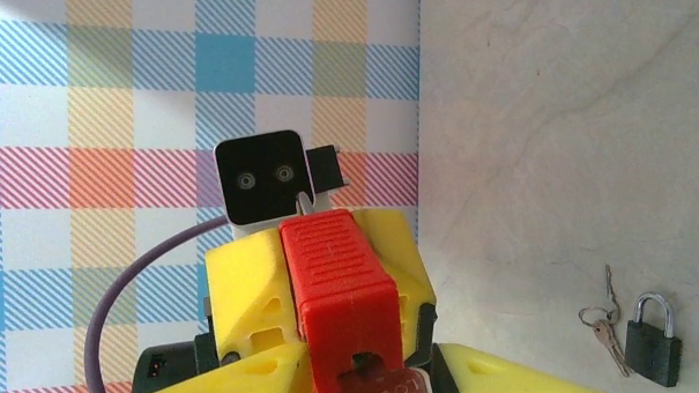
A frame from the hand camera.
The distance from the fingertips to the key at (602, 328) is 0.28 metres.
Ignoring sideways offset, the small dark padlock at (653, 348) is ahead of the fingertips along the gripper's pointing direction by 0.13 metres.
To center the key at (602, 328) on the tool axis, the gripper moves 0.16 metres right and 0.15 metres down.
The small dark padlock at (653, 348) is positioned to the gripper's right.
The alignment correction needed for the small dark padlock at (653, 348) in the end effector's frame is 0.17 metres right and 0.13 metres down.
